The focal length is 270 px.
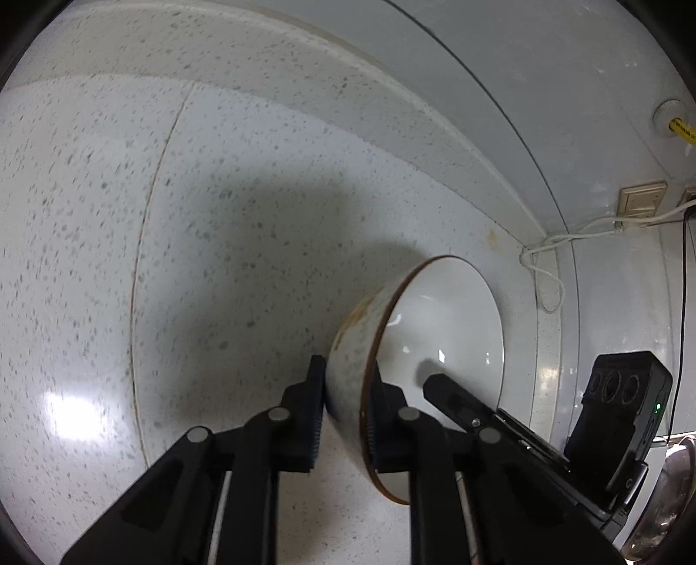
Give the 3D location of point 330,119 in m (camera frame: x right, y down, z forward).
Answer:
(-0.008, -0.100, 0.131)

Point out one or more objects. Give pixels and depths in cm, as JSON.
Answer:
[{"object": "speckled table", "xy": [217, 261], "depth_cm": 9.9}]

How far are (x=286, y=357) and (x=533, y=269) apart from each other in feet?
1.523

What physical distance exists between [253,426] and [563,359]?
52.7 cm

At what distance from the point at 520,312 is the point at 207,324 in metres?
0.380

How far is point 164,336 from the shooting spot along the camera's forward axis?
83 millimetres

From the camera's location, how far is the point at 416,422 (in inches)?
2.81

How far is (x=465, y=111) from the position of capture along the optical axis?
128 mm

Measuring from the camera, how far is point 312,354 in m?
0.116

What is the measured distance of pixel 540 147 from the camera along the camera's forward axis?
14.5 centimetres

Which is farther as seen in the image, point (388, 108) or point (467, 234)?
point (467, 234)

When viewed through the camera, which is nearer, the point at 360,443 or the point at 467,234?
the point at 360,443

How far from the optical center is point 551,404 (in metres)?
0.357

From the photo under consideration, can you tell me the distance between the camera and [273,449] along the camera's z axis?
63mm

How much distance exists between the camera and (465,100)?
0.387 ft

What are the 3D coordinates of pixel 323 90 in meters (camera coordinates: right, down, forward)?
(-0.011, -0.104, 0.108)

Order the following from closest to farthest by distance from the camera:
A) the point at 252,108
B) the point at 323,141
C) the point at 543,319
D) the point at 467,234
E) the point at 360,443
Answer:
the point at 360,443
the point at 252,108
the point at 323,141
the point at 467,234
the point at 543,319

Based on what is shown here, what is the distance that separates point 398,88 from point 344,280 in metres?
0.112
